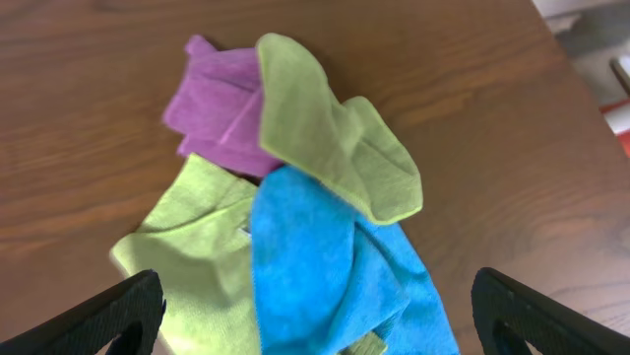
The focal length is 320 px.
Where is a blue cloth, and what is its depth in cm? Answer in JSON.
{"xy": [345, 285], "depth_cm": 26.4}
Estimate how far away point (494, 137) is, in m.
0.385
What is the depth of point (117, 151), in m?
0.333
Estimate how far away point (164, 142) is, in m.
0.341
